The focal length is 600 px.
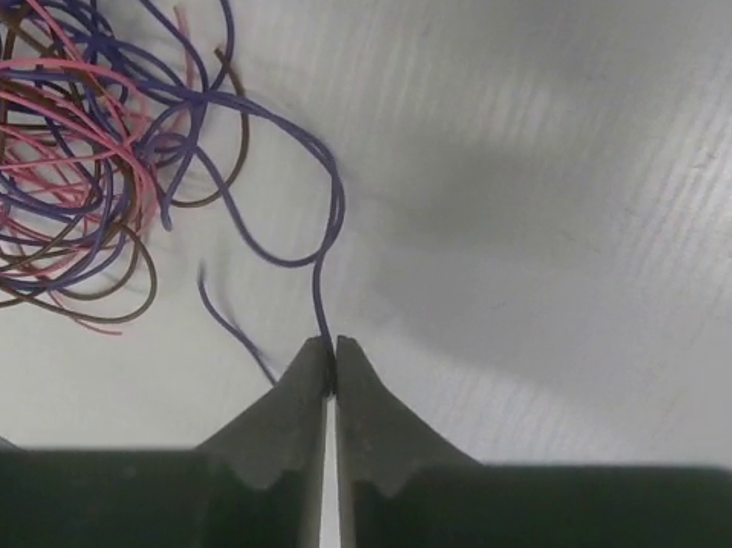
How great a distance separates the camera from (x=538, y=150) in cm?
15.4

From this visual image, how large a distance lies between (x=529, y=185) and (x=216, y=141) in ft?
0.309

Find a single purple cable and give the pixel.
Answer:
(329,243)

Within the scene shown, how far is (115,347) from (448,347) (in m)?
0.126

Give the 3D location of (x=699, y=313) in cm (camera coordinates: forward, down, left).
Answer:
(15.3, 1.0, -8.4)

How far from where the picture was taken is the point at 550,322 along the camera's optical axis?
16.5 centimetres

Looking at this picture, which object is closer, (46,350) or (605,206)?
(605,206)

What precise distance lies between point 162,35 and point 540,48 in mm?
110

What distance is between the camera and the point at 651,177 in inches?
5.80

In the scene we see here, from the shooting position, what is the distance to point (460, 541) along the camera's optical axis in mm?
30

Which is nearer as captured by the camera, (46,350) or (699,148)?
(699,148)

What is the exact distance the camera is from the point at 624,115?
14.6 centimetres

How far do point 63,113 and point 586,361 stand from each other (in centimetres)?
16.1

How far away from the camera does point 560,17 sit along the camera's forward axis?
14.5 cm

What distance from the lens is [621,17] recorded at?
0.141 meters

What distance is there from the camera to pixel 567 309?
0.533ft

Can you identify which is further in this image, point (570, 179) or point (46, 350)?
point (46, 350)

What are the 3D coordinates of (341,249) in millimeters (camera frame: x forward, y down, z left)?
(178, -8, 8)
